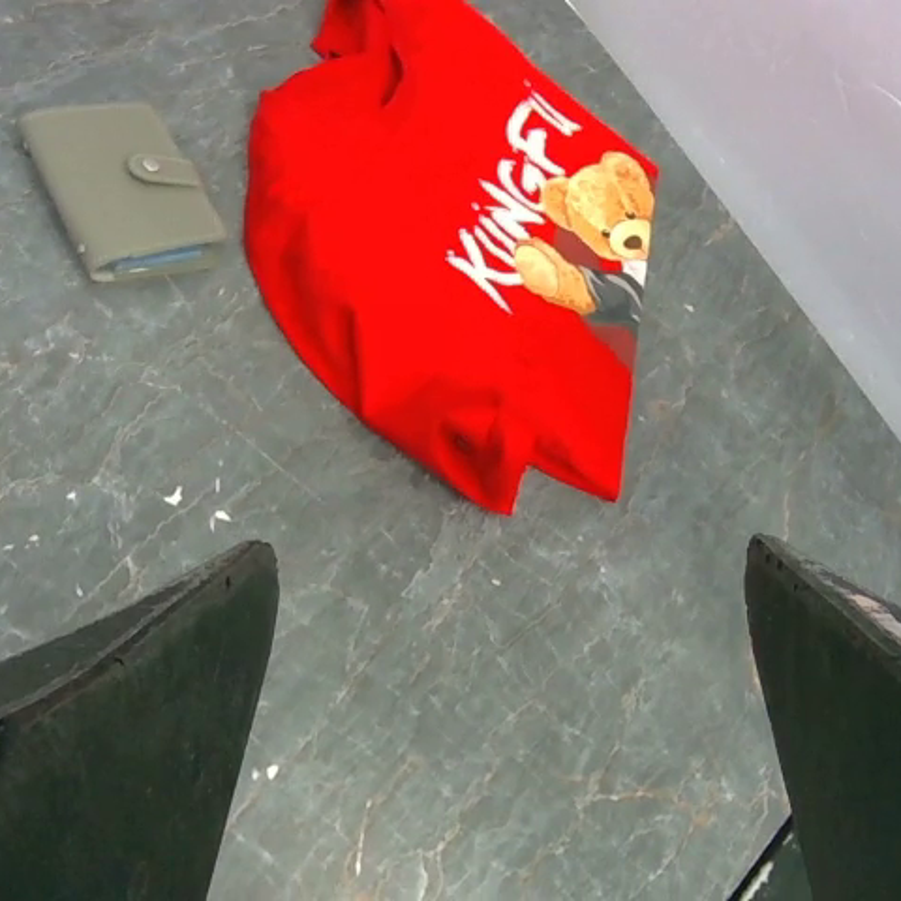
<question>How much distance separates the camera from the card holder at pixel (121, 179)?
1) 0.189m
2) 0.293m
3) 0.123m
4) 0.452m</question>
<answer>4</answer>
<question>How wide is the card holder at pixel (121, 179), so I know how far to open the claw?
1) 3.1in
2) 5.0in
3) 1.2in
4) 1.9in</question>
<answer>1</answer>
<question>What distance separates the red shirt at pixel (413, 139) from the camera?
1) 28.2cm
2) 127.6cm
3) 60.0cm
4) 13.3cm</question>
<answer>3</answer>
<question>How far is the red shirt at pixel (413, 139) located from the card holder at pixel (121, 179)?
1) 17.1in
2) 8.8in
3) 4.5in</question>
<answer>2</answer>
